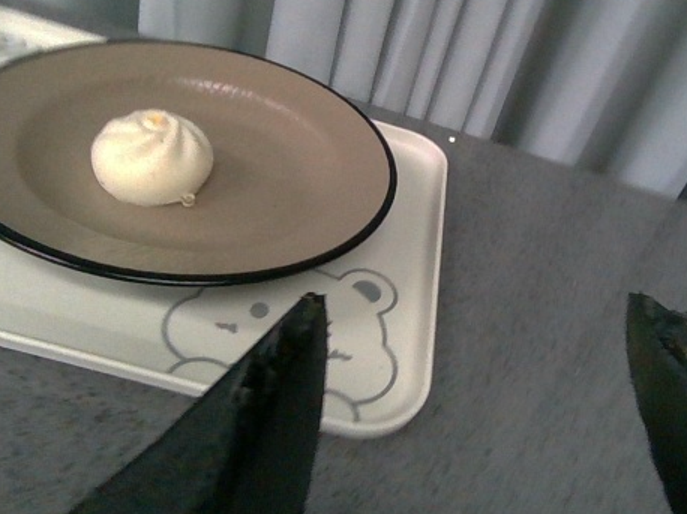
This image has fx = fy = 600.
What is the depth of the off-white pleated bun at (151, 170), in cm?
31.2
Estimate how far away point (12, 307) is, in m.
0.260
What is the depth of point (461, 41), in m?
0.482
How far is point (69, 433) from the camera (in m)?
0.228
